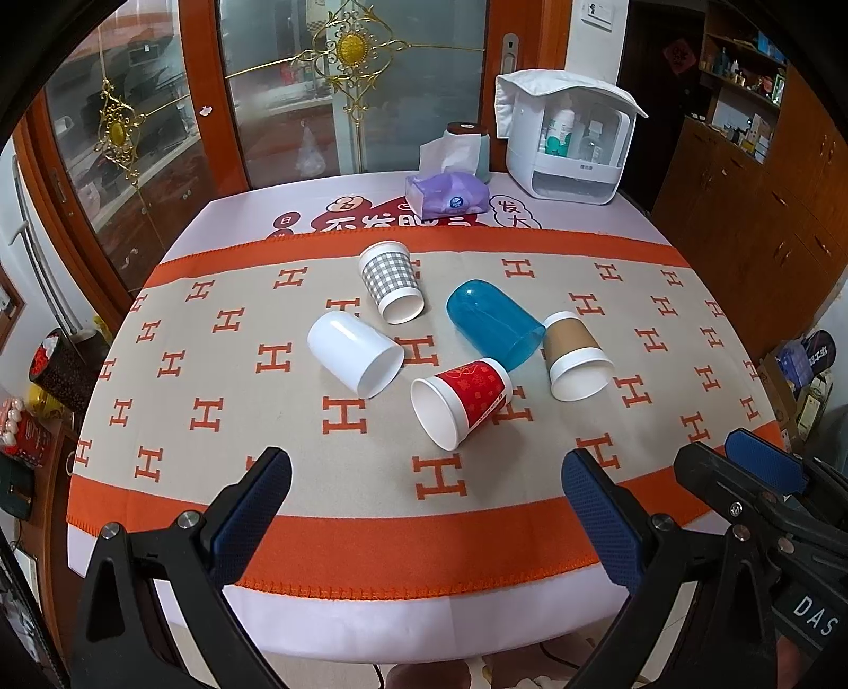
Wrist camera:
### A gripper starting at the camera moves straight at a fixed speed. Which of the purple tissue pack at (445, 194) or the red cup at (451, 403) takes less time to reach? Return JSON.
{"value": "the red cup"}

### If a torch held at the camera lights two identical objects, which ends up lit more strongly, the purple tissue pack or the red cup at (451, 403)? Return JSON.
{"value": "the red cup"}

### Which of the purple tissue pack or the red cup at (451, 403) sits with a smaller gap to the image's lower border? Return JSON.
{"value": "the red cup"}

